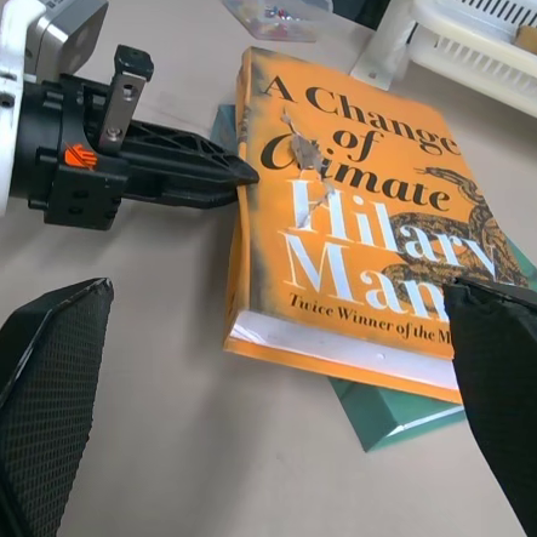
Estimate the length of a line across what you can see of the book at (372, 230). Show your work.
True size ≈ 15.7 cm
Opposite edges: (238, 198), (520, 267)
Size in pixels = √((520 - 238)² + (267 - 198)²) = 290 px
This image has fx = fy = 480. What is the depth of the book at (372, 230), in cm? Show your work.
Distance = focal length · true size / size in pixels = 480 · 15.7 / 290 = 26.0 cm
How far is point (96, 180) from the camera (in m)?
0.19
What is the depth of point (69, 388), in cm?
7.8
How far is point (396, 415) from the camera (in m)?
0.21
